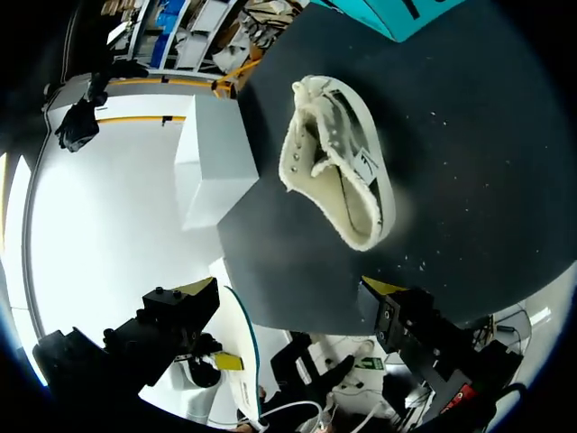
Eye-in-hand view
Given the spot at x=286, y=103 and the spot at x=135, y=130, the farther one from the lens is the spot at x=135, y=130.
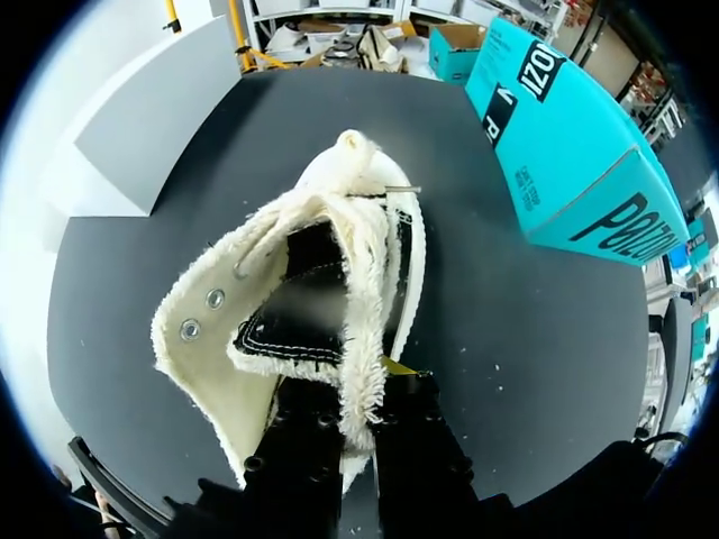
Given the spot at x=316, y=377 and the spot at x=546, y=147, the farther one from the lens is the spot at x=546, y=147.
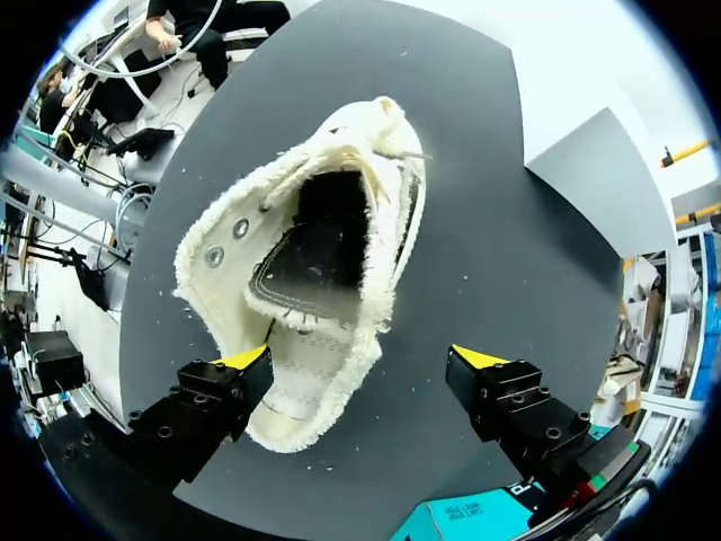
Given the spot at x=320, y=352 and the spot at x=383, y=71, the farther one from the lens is the spot at x=383, y=71.
